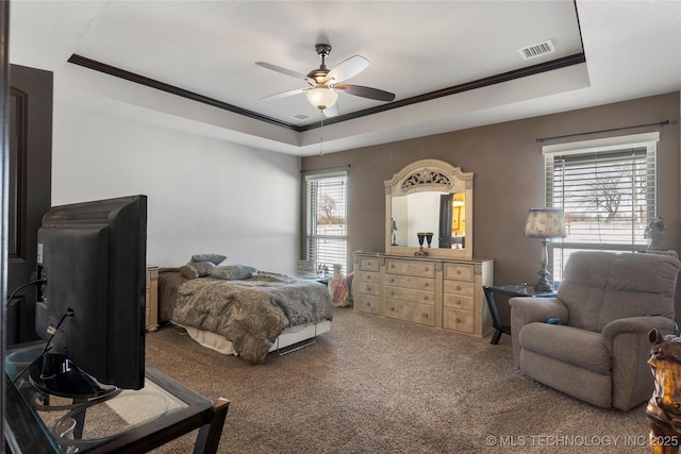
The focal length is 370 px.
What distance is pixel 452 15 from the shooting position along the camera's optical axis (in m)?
2.75

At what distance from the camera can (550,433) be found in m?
2.27

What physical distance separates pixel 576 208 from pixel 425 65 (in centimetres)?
224

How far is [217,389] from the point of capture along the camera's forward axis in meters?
2.84

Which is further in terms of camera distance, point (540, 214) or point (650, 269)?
point (540, 214)

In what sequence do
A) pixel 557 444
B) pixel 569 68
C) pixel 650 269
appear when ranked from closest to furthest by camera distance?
1. pixel 557 444
2. pixel 650 269
3. pixel 569 68

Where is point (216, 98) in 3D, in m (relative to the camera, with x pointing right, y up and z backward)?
(-1.53, 1.59, -4.60)

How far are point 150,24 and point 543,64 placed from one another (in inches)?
137

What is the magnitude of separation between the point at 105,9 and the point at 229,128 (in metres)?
2.35

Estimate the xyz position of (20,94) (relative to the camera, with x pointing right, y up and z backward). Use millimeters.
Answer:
(-1467, 610, -1708)

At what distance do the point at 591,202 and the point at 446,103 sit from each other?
73.5 inches

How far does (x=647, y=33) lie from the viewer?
240cm

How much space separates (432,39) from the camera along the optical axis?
310 centimetres

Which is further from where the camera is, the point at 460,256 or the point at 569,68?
the point at 460,256

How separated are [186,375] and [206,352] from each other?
0.58 metres

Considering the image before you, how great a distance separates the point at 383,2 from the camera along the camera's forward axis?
2604 millimetres

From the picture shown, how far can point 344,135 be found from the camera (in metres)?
5.32

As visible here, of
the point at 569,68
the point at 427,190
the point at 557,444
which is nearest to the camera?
the point at 557,444

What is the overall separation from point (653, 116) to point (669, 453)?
132 inches

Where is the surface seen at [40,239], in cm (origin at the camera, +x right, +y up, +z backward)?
(-93, -4, -115)

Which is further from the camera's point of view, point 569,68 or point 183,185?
point 183,185

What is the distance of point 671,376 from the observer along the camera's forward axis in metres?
1.25

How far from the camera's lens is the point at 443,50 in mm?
3293
